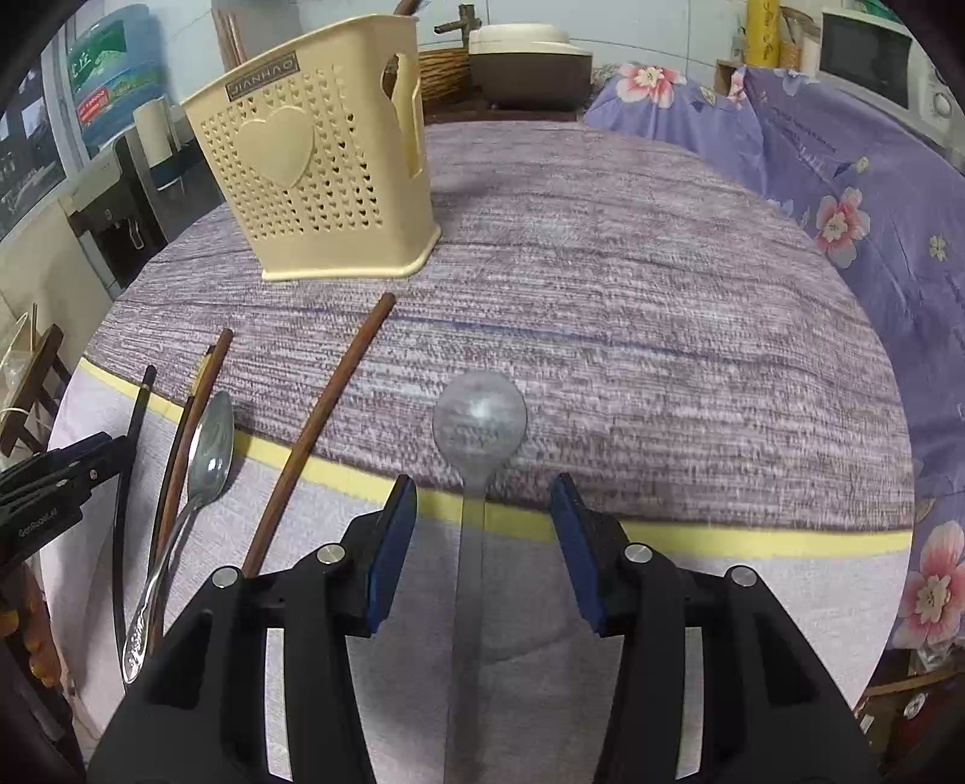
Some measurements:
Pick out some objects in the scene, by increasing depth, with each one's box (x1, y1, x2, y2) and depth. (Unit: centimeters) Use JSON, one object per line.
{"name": "metal spoon", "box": [122, 391, 234, 684], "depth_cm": 13.1}
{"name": "metal spoon", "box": [433, 372, 527, 784], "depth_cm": 14.2}
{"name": "beige plastic basket", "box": [183, 14, 440, 280], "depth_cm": 14.7}
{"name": "brown wooden chopstick", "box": [148, 328, 233, 652], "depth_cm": 17.5}

